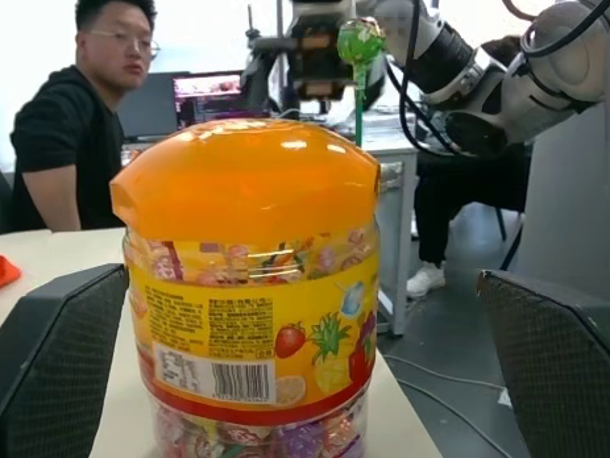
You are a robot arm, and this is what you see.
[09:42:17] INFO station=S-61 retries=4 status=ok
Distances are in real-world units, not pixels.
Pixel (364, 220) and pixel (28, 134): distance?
approximately 919 millimeters
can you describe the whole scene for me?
a big clear plastic jar of wrapped candy with an orange lid stands on a pale table between two dark gripper fingers. behind it there's a white robot arm and a green-wrapped lollipop on a green stick. a person in a black t-shirt and glasses sits on the left, with desks and monitors in the background.
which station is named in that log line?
the station in the log line is S-61.
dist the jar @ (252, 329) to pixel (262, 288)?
approximately 19 millimeters
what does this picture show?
it shows a candy jar with an orange lid on a table in an office or lab, with a robot arm and people behind it.
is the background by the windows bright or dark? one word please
bright
